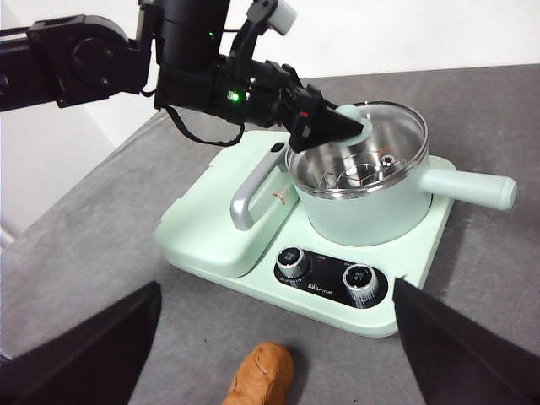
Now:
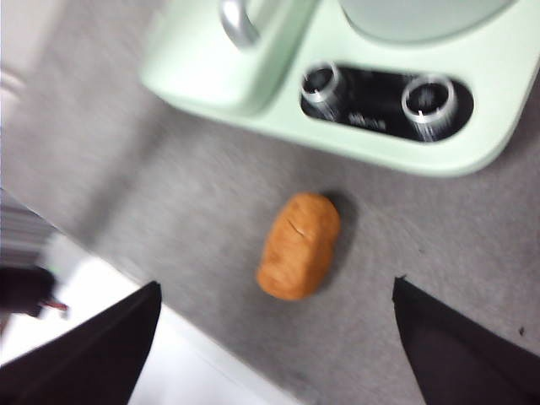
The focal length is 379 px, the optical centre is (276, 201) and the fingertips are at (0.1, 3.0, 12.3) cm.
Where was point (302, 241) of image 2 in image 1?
[263, 378]
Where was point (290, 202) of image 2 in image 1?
[256, 347]
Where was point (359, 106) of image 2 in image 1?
[314, 278]
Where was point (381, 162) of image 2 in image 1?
[326, 319]
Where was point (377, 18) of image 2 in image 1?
[331, 225]
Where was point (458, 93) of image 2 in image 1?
[378, 276]
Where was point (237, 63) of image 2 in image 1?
[234, 239]
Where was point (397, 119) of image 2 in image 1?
[340, 290]
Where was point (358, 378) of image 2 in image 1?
out of view
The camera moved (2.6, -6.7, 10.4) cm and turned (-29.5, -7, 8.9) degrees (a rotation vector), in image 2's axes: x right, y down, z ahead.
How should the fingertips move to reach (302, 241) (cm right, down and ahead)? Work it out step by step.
Match in image 1: (263, 378)
Lens distortion: small
Without the rotation = (263, 378) rotated by (29.5, 7, -8.9) degrees = (320, 169)
Parallax in y = 169 − 241 = -72 px
Pixels from centre = 169 − 201 = -32 px
Depth = (focal length × move down − pixels from centre × move ahead) / parallax = (379 × (-6.7) − (-32) × 10.4) / (-72) = (-2539.3 − (-332.8)) / (-72) = -2206.5 / (-72) = 30.6 cm
Right of the camera = (x − centre x) × depth / focal length = (302 − 276) × 30.6 / 379 = 2.1 cm
Down from the camera = (y − centre y) × depth / focal length = (241 − 201) × 30.6 / 379 = 3.2 cm
Offset = (right, down, depth) − fingertips = (2.1, 3.2, 30.6) − (0.1, 3.0, 12.3) = (2.0, 0.2, 18.3) cm
Between the fingers? no
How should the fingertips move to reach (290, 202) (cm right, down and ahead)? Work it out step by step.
Match in image 1: (256, 347)
Lens distortion: small
Without the rotation = (256, 347) rotated by (29.5, 7, -8.9) degrees = (310, 143)
Parallax in y = 143 − 202 = -59 px
Pixels from centre = 143 − 201 = -58 px
Depth = (focal length × move down − pixels from centre × move ahead) / parallax = (379 × (-6.7) − (-58) × 10.4) / (-59) = (-2539.3 − (-603.2)) / (-59) = -1936.1 / (-59) = 32.8 cm
Right of the camera = (x − centre x) × depth / focal length = (290 − 276) × 32.8 / 379 = 1.2 cm
Down from the camera = (y − centre y) × depth / focal length = (202 − 201) × 32.8 / 379 = 0.1 cm
Offset = (right, down, depth) − fingertips = (1.2, 0.1, 32.8) − (0.1, 3.0, 12.3) = (1.1, -2.9, 20.5) cm
Between the fingers? no
